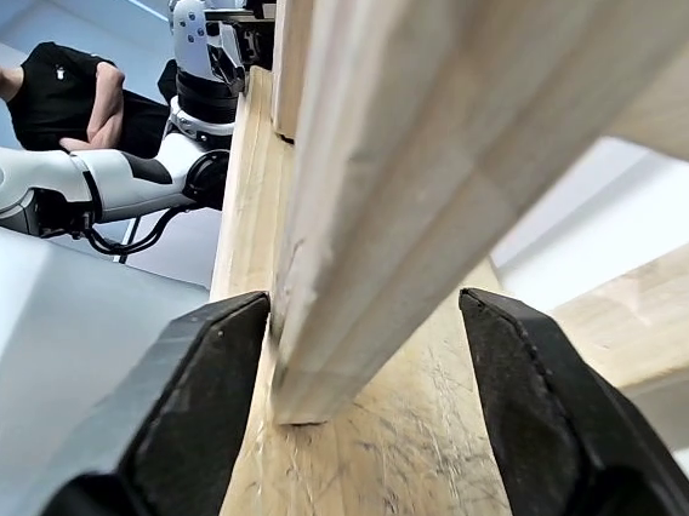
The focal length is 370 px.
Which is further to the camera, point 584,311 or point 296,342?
point 584,311

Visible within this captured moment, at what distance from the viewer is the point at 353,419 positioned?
0.373 ft

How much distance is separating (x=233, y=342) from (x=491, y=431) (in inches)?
2.30

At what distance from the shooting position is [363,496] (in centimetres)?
10.1

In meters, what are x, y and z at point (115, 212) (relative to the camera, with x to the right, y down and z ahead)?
(-0.217, -0.043, 0.358)

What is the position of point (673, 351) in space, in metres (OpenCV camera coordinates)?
(0.097, 0.028, 0.105)

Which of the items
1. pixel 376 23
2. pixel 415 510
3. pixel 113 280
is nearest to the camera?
pixel 376 23

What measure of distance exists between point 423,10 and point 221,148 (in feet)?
1.278

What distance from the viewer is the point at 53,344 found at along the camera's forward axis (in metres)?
0.209

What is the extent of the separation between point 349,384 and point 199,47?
337 millimetres

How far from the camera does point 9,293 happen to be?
0.214 meters

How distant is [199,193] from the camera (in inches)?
15.85

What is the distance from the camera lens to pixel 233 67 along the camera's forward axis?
0.317 meters

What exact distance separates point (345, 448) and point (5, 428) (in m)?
0.183

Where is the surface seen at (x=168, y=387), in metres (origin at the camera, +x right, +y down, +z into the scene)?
(-0.028, 0.020, 0.058)

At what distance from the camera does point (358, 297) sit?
0.067 metres

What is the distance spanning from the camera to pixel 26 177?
0.297 metres

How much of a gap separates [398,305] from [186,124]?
37.9cm

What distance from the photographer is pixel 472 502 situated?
0.348 feet

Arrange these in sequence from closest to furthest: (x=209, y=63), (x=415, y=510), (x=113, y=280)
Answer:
(x=415, y=510), (x=113, y=280), (x=209, y=63)

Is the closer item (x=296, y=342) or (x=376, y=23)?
(x=376, y=23)

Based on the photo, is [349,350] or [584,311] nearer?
[349,350]

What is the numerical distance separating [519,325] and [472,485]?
0.230ft
